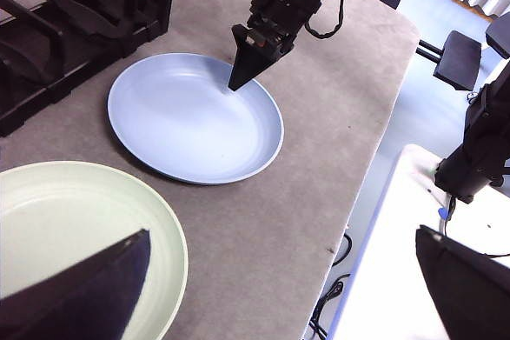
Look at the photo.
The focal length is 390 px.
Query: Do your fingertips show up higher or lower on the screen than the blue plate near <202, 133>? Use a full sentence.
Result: In the camera image, the fingertips appear lower than the blue plate near <202, 133>.
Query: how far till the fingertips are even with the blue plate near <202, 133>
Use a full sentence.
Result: Looking down the gripper's axis, the fingertips are behind the blue plate near <202, 133> by 13.1 inches.
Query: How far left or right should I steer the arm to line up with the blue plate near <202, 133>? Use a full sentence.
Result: The horizontal offset in the image from the tool tip to the blue plate near <202, 133> is 3.8 inches to the left.
